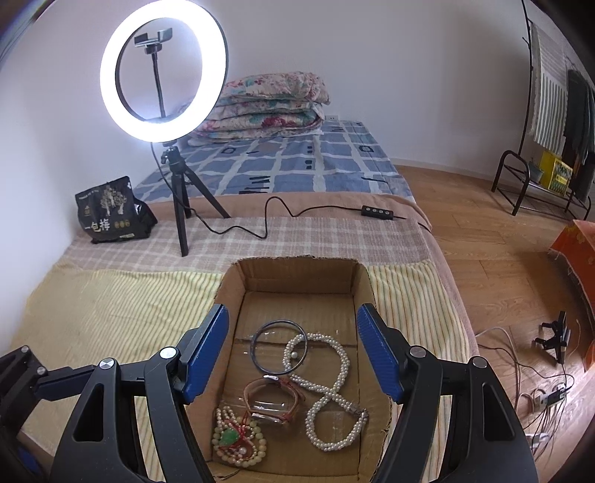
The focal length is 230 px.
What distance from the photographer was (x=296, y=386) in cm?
21.6

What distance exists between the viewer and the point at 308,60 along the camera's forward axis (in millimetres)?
1076

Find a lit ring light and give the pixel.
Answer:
(108, 74)

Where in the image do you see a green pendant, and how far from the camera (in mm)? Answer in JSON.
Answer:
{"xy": [231, 437], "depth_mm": 164}

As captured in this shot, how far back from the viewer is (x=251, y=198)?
53.2cm

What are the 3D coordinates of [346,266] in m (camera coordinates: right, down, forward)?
(0.067, 0.025, 0.281)

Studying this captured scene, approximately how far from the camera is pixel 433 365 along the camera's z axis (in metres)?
0.06

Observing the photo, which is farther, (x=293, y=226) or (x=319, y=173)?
(x=319, y=173)

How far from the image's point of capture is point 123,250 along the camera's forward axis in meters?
0.43

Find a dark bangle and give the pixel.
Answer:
(255, 347)

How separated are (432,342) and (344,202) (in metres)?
0.35

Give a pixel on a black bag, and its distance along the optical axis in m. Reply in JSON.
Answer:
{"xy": [112, 208], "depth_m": 0.414}

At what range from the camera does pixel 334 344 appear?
0.25 meters

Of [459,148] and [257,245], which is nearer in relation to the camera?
[257,245]

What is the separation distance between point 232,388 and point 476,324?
2.537 ft

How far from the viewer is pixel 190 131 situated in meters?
0.30

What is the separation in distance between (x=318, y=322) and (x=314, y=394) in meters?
0.09

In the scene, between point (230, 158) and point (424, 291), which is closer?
point (424, 291)

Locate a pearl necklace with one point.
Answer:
[344,366]

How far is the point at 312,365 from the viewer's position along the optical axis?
0.24 metres

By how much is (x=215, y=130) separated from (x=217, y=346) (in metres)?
1.14

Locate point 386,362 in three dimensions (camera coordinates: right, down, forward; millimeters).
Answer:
(36, 44, 74)

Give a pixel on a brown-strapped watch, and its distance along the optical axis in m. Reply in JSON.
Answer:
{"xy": [272, 409], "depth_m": 0.201}
